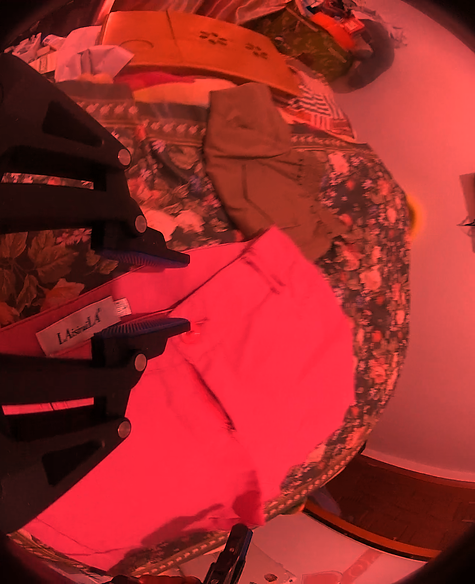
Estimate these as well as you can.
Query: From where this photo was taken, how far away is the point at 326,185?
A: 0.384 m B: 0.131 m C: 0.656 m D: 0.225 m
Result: A
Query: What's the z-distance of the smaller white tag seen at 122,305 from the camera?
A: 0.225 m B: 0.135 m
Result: B
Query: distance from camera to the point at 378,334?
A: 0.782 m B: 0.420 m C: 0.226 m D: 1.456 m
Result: B
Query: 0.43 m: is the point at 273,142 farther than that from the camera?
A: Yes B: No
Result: B
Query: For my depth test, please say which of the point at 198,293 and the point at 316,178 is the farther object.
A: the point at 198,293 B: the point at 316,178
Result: B
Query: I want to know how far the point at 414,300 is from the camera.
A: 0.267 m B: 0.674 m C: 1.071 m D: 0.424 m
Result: C
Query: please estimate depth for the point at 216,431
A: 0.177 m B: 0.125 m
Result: A
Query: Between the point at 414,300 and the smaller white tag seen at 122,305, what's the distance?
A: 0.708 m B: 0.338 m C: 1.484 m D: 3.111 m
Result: C
